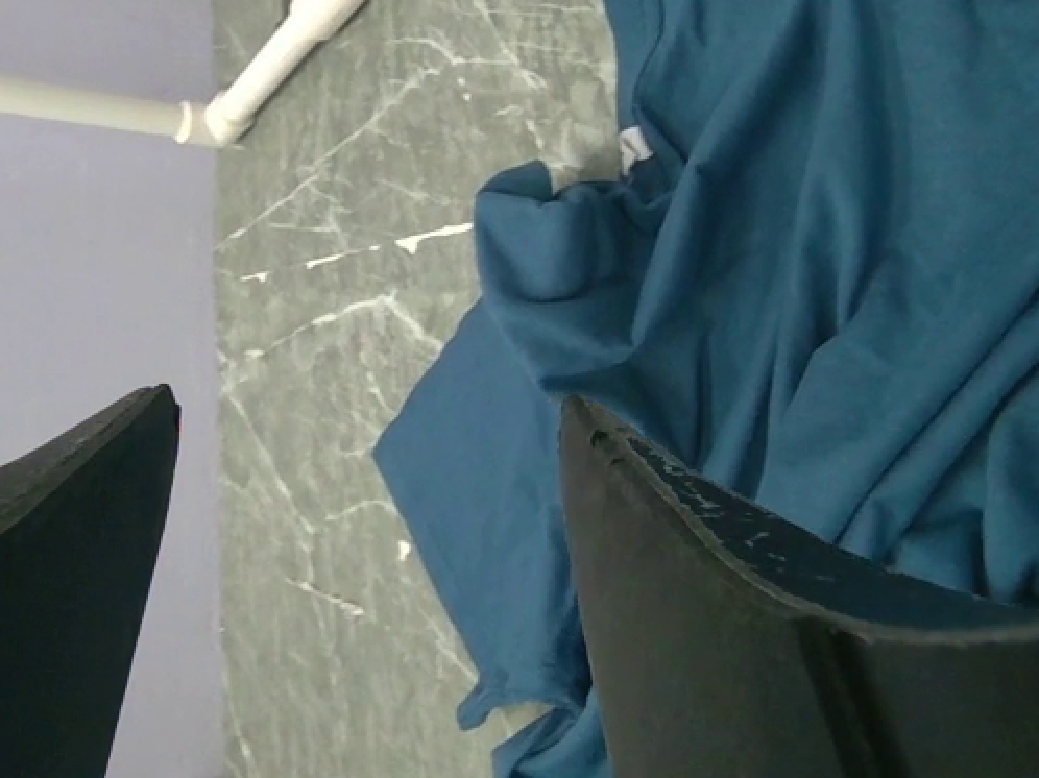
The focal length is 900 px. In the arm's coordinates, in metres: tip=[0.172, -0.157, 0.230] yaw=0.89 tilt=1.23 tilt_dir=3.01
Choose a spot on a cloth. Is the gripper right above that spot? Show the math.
Cloth: at (916, 290)
Spot straight below the gripper: (937, 392)
Gap right in the picture ≈ -0.015 m
Gap up in the picture ≈ 0.031 m
Picture right, in the arm's axes = (cos(yaw), sin(yaw)) = (cos(0.89), sin(0.89)) = (0.629, 0.777)
Picture up, in the arm's axes = (-sin(yaw), cos(yaw)) = (-0.777, 0.629)
Move = gap right × picture right + gap up × picture up = -0.015 × (0.629, 0.777) + 0.031 × (-0.777, 0.629) = (-0.034, 0.008) m
Target = tip + move = (0.172, -0.157) + (-0.034, 0.008) = (0.138, -0.149) m
Distance to move = √((-0.034)² + 0.008²) = 0.035 m
Lined up (within 0.02 m)? 0.035 ≥ 0.02, so no
